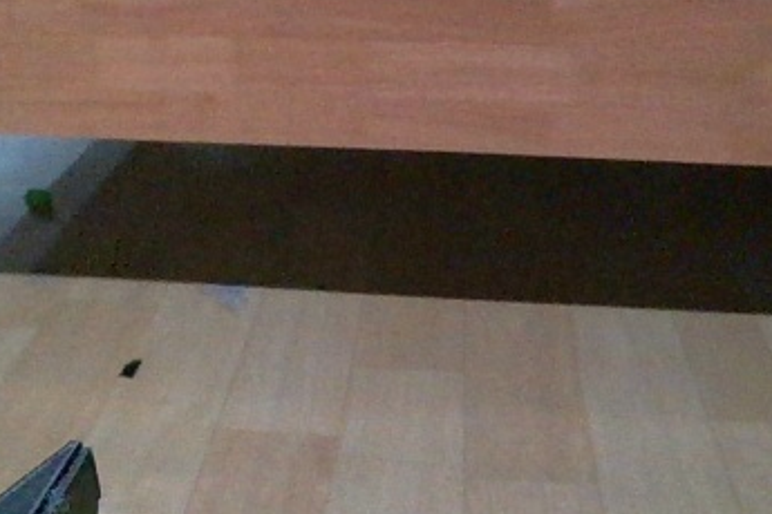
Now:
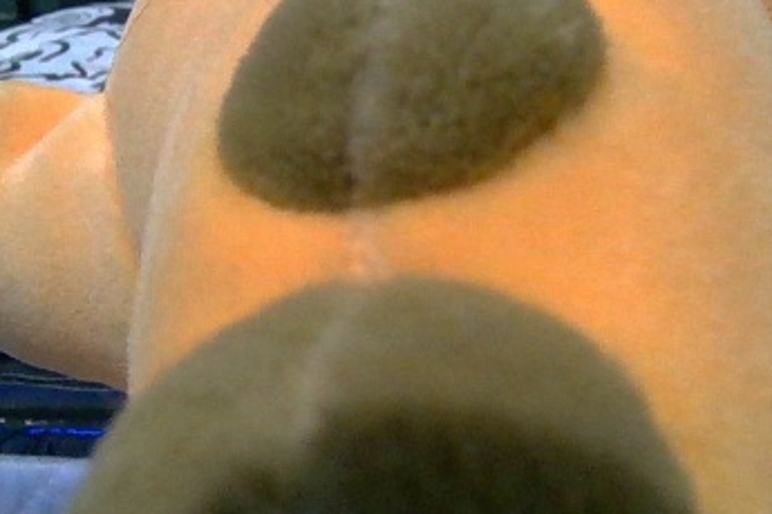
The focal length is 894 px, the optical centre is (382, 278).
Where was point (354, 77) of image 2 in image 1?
out of view
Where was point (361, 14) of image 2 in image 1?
out of view
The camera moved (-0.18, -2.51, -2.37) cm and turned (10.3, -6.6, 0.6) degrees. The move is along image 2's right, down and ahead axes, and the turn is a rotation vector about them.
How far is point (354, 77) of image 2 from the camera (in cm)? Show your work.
In image 1: out of view, so can't triangulate
Depth ≈ 6.9 cm
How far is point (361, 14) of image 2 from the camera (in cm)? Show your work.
In image 1: out of view, so can't triangulate
Depth ≈ 7.0 cm
